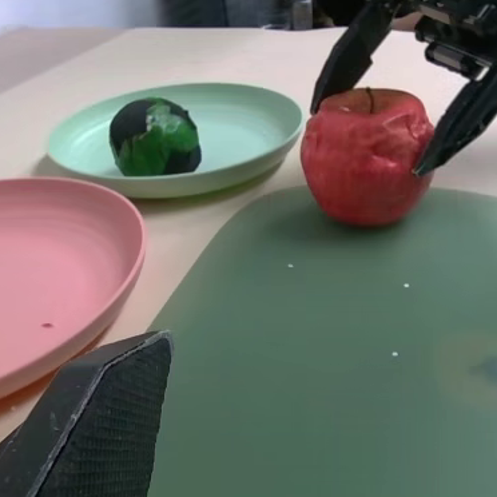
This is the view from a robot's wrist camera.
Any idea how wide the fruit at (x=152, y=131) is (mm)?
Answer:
roughly 56 mm
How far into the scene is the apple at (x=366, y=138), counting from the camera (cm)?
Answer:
roughly 26 cm
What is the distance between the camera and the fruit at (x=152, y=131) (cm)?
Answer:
roughly 33 cm
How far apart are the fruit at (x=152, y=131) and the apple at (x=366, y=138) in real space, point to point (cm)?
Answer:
roughly 15 cm
